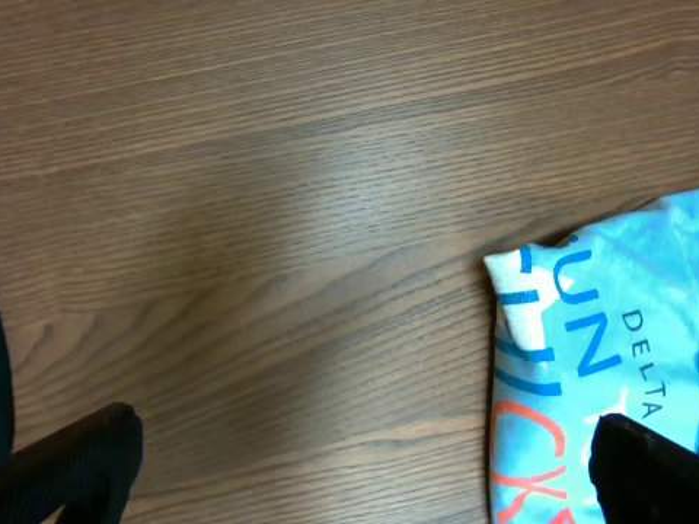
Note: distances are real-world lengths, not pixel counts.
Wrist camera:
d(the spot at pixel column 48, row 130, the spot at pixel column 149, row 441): 0.204 m
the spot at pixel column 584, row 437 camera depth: 0.294 m
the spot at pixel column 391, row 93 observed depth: 0.308 m
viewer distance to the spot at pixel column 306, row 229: 0.309 m
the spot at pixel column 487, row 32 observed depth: 0.311 m
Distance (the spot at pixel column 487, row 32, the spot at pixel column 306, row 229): 0.178 m
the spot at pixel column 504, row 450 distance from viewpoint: 0.302 m
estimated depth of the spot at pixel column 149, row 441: 0.309 m
